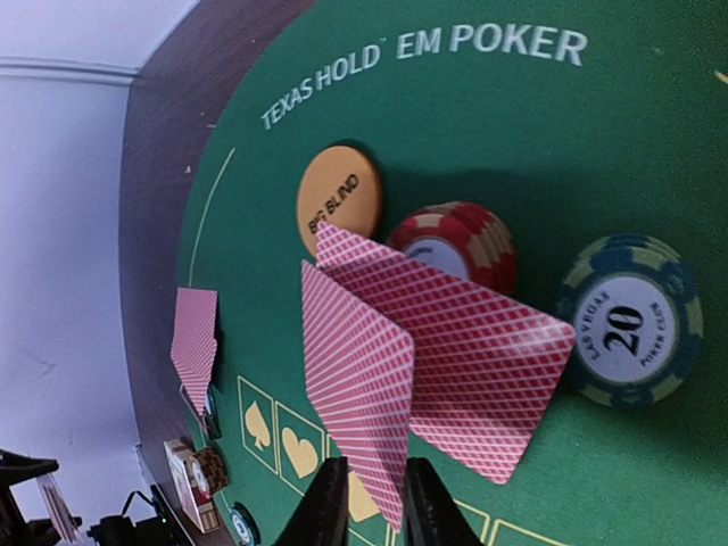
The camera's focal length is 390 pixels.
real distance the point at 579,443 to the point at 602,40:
11.5 cm
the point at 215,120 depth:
24.6 cm
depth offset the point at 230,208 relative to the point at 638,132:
14.9 cm
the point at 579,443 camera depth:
9.4 cm
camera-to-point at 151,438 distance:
50.1 cm
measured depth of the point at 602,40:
8.1 cm
